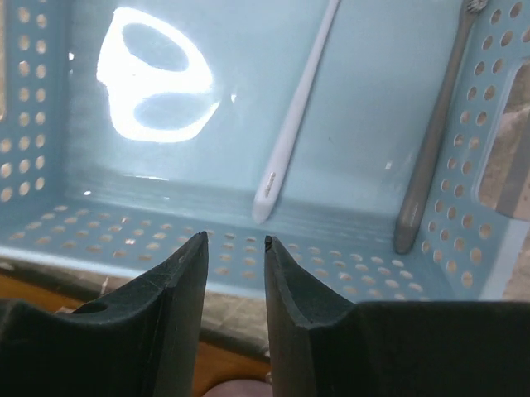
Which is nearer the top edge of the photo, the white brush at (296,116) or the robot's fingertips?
The white brush at (296,116)
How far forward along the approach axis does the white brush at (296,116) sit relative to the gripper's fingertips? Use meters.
0.119 m
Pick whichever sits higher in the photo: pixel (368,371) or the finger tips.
The finger tips
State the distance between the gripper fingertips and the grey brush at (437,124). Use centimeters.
17.7 cm
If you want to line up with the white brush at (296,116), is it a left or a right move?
Right
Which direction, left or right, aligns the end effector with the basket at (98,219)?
Left
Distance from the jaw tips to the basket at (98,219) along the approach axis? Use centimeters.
6.1 cm
